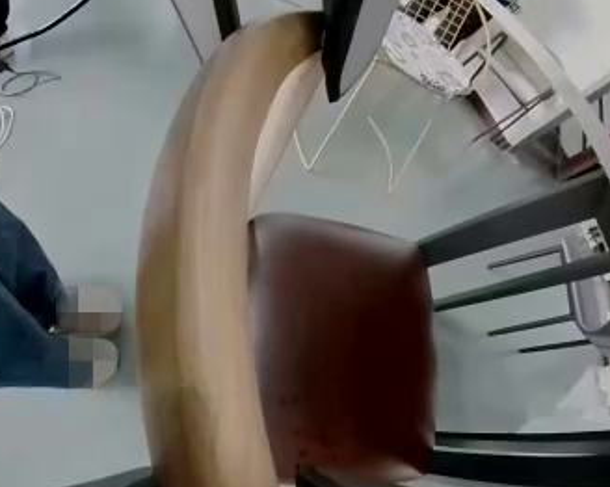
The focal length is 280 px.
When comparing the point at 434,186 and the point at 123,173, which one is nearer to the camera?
the point at 123,173

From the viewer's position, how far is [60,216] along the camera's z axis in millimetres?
642

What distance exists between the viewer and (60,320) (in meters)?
0.514

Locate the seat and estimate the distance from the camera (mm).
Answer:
[344,337], 332 mm

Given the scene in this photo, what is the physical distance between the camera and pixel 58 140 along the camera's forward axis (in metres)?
0.716

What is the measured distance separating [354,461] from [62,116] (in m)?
1.236

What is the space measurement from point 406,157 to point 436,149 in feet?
0.949

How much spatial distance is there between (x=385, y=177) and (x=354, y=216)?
0.297 metres

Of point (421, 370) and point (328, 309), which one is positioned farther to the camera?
point (421, 370)

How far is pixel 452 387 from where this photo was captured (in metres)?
0.988

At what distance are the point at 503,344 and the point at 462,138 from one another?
1.214m

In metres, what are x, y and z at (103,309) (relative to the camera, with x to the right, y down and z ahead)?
(-0.528, 0.149, 0.603)

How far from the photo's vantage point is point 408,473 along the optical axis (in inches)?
11.83

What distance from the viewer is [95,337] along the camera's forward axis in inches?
23.10

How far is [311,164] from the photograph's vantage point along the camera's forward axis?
1093mm

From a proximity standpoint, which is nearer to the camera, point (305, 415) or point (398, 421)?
point (305, 415)

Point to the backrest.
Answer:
(201,316)

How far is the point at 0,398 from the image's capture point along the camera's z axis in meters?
0.391

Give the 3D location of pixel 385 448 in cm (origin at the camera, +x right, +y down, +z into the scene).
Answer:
(11.7, 25.1, 29.7)
